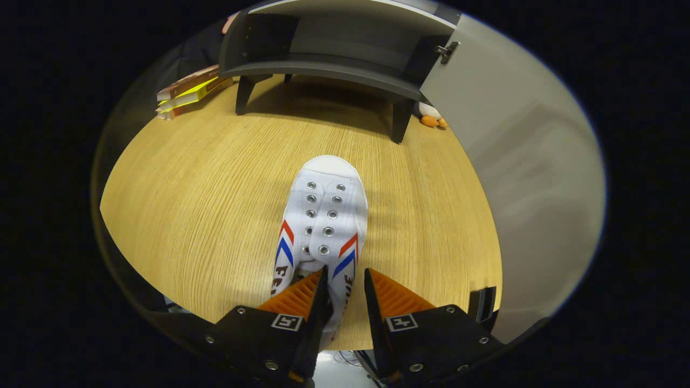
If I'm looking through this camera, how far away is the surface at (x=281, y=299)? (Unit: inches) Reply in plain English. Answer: The camera sees the surface at (x=281, y=299) at a depth of 4 in.
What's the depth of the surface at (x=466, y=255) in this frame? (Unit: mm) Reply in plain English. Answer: From the viewpoint of this photo, the surface at (x=466, y=255) is 217 mm away.
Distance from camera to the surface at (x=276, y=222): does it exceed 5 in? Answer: yes
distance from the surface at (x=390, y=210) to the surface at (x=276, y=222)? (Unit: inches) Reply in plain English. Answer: The Euclidean distance from the surface at (x=390, y=210) to the surface at (x=276, y=222) measures 6 in.
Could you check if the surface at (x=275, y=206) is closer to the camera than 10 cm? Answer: no
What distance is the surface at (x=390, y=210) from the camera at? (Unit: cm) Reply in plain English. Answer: From where the picture was taken, the surface at (x=390, y=210) is about 23 cm away.
